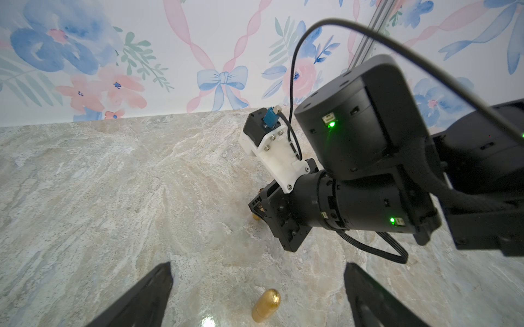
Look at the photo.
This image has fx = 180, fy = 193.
what in-plane offset gets the end effector aligned with the closed gold bullet-shaped lipstick at pixel 266,305 in the wrist cam view
Answer in centimeters. Reply in plain English.
0.8cm right and 10.8cm down in the gripper frame.
Determine if the end effector, advanced 3cm along its pointing direction, would still be short of the closed gold bullet-shaped lipstick at pixel 266,305.
yep
